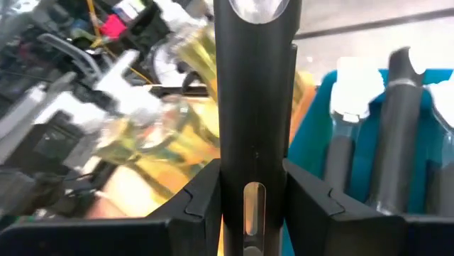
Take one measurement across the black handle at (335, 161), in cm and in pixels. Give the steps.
Physical size ≈ 2.7 cm
Edge pixels: (326, 160), (351, 164)
Apparent size = √((351 - 326)² + (164 - 160)²) = 25 px
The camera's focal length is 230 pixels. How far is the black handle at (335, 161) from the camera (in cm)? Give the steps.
Distance = focal length × physical size / apparent size = 230 × 2.7 / 25 = 24.8 cm
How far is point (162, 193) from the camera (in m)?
0.306
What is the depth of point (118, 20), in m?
2.102
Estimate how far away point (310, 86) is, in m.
0.309
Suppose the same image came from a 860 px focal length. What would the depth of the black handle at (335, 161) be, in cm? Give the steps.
Distance = focal length × physical size / apparent size = 860 × 2.7 / 25 = 92.9 cm
